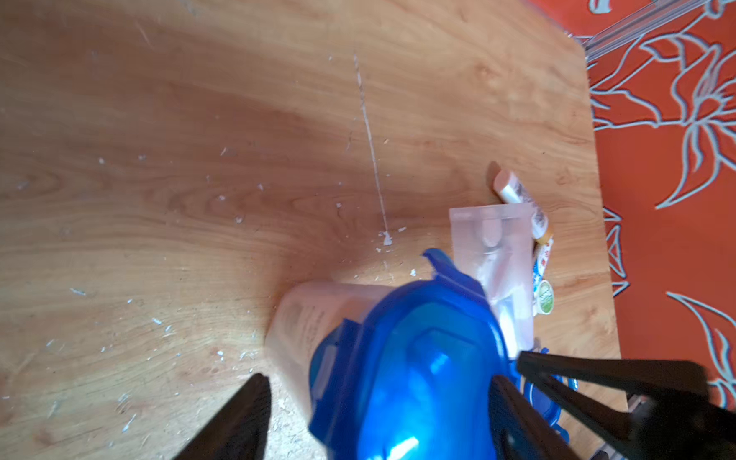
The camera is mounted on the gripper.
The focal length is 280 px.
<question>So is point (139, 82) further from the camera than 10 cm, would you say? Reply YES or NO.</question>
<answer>YES</answer>
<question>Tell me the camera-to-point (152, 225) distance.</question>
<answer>18.3 cm</answer>
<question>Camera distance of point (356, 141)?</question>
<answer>26.4 cm</answer>
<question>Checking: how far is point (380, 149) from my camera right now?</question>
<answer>27.8 cm</answer>
